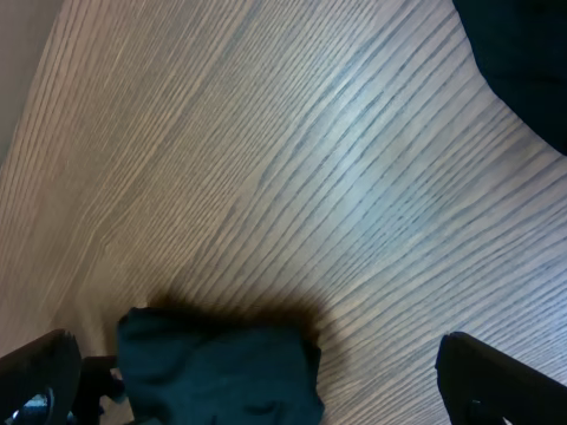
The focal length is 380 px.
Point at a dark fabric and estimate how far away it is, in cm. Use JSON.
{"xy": [217, 373], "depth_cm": 32.9}
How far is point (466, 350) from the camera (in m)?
0.083
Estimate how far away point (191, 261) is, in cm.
37.4
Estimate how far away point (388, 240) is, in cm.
29.1
